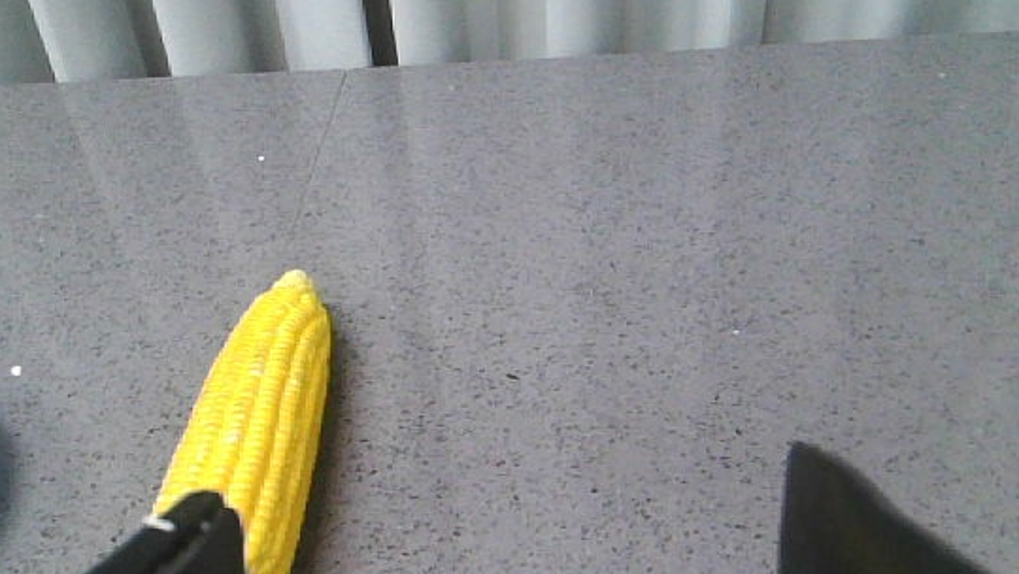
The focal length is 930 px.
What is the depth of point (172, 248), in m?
0.515
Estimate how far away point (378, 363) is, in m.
0.427
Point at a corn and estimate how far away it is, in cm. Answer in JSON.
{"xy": [248, 448], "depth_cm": 32.1}
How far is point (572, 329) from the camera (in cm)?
43.9
